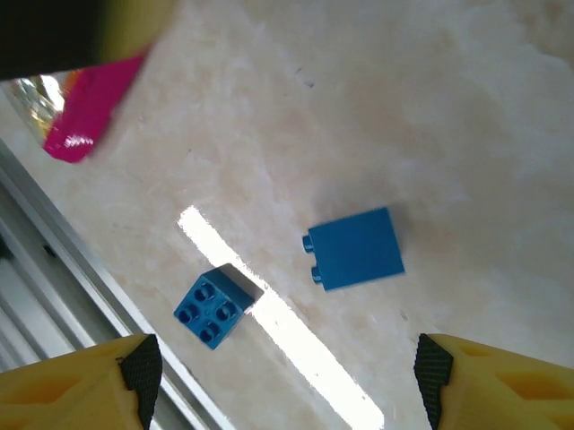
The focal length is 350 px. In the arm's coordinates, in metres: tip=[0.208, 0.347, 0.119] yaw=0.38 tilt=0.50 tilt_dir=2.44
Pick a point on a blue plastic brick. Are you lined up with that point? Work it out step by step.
Blue plastic brick: pixel (355, 250)
Going straight down, the gripper lands at: (328, 290)
Gap right in the image ~ 0.013 m
Gap up in the image ~ 0.019 m
Image right, in the arm's axes = (cos(yaw), sin(yaw)) = (cos(0.38), sin(0.38)) = (0.929, 0.371)
Image up, in the arm's axes = (-sin(yaw), cos(yaw)) = (-0.371, 0.929)
Move = gap right * image right + gap up * image up = 0.013 * (0.929, 0.371) + 0.019 * (-0.371, 0.929) = (0.005, 0.022) m
New position = tip + move = (0.208, 0.347) + (0.005, 0.022) = (0.213, 0.369) m
Distance to move = sqrt(0.005**2 + 0.022**2) = 0.023 m
Lined up (within 0.02 m)? 0.023 >= 0.02, so no
